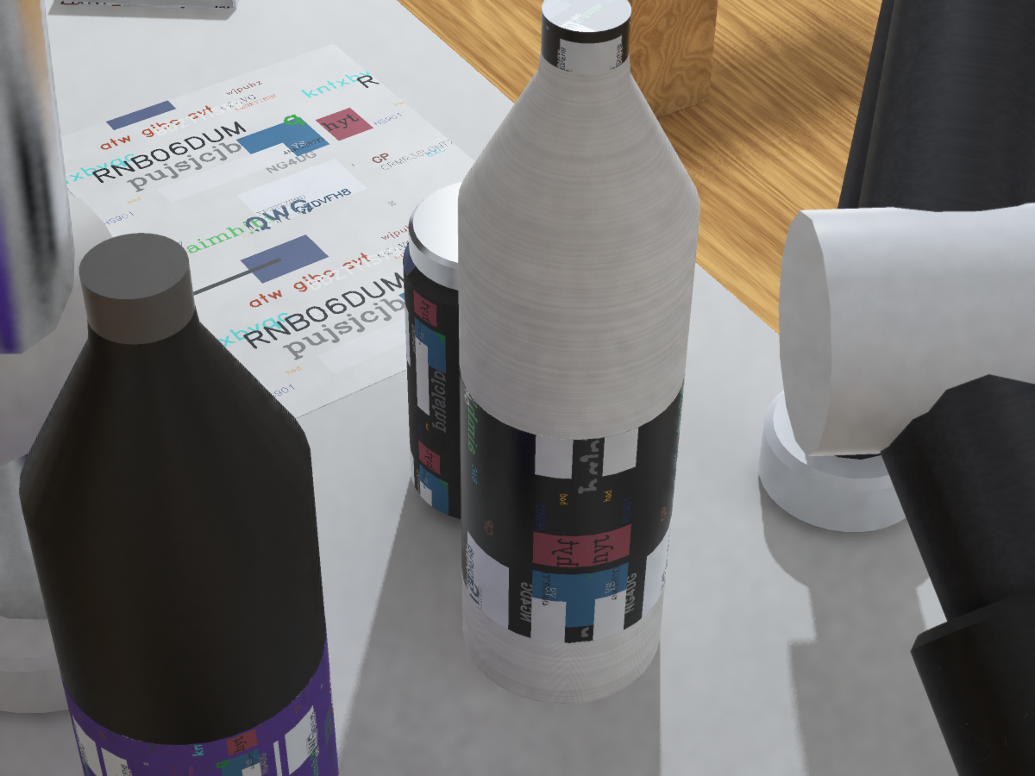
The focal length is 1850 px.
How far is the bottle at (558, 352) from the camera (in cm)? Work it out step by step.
True span: about 8.6 cm
Edge pixels: (459, 352), (686, 352)
Apparent span = 686 - 459 = 227 px
Distance = focal length * true span / apparent span = 1850 * 8.6 / 227 = 70.1 cm
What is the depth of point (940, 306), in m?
0.433
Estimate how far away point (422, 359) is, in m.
0.813
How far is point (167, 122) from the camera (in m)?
1.121
